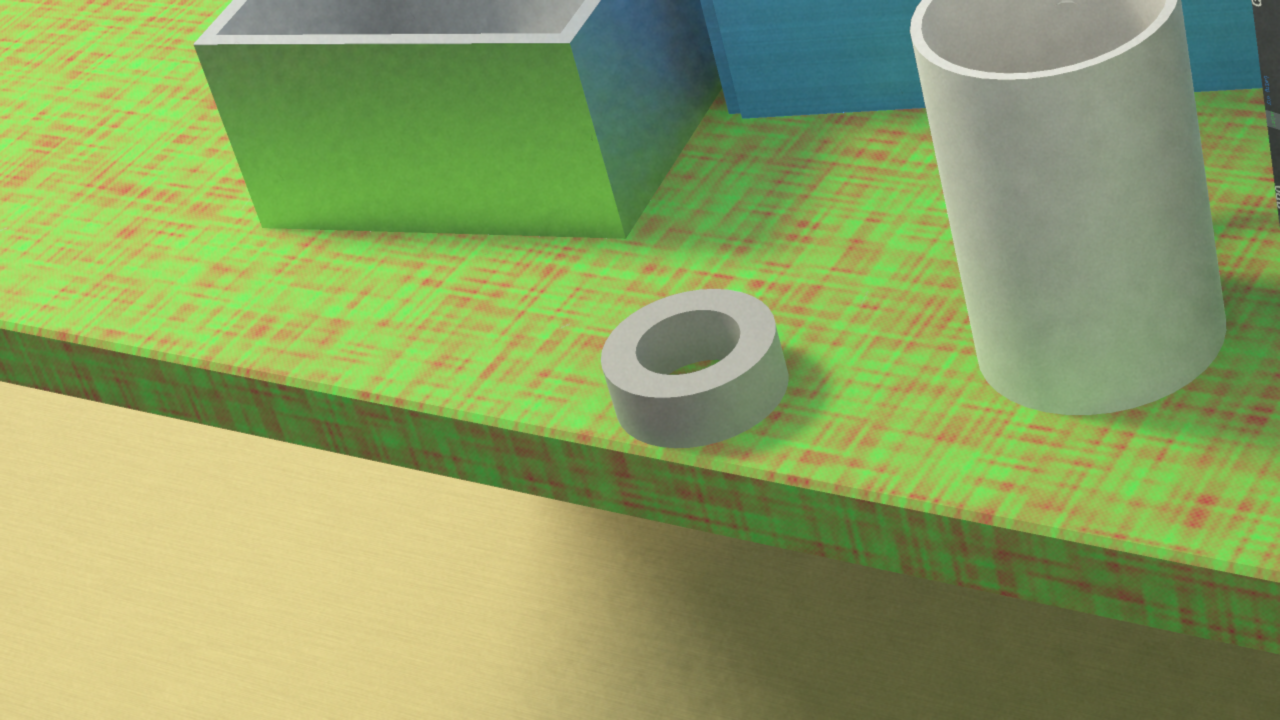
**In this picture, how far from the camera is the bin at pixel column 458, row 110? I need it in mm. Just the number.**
914

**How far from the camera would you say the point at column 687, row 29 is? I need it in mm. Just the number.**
958

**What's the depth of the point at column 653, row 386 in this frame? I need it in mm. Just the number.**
818

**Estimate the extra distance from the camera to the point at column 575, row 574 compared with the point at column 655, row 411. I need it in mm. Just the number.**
1091

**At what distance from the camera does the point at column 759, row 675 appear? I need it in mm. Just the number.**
1783

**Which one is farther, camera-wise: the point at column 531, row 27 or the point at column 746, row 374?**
point at column 531, row 27

